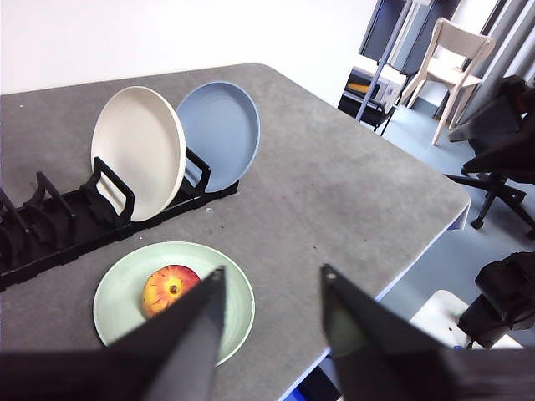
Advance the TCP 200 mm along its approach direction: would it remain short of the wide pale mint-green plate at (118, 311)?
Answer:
yes
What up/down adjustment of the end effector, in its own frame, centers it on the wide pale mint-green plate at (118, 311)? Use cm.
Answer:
down: 23.0 cm
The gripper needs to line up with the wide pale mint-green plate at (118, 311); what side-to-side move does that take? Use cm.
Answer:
left: 19.8 cm
